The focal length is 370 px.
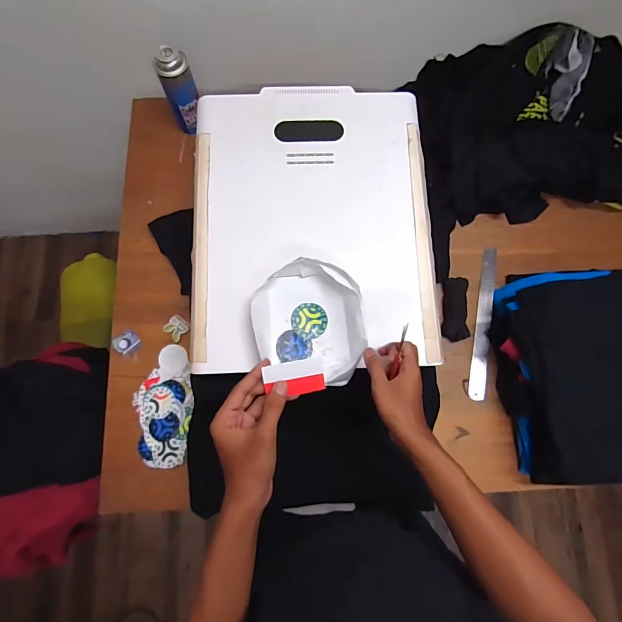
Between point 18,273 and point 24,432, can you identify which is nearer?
point 24,432

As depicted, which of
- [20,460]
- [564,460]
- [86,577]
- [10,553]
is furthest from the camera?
[86,577]

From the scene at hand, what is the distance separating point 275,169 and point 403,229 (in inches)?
9.66

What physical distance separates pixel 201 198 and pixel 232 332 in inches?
9.39

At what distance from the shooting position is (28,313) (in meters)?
1.51

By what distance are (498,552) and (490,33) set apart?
3.023ft

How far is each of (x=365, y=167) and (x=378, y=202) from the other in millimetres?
66

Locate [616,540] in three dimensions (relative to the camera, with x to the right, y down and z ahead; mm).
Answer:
(1155, 869, 1389)

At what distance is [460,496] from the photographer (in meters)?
0.42

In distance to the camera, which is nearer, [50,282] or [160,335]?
[160,335]

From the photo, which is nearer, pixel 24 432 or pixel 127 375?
pixel 127 375

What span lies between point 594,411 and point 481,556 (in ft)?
1.55

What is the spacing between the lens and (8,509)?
32.07 inches

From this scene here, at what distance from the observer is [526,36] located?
2.432 feet

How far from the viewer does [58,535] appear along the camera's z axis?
2.843ft

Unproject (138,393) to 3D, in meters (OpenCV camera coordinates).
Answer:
(-0.329, 0.158, 0.703)

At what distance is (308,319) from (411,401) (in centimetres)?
20.3

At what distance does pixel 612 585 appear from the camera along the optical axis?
4.454 ft

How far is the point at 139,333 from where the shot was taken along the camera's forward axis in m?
0.72

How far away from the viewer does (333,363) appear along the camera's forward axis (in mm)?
566

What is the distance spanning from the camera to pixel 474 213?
804 millimetres

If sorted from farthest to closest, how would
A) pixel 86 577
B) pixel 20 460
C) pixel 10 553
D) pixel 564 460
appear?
pixel 86 577, pixel 20 460, pixel 10 553, pixel 564 460

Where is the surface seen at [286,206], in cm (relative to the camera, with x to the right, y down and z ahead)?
(-4.1, -17.9, 63.1)
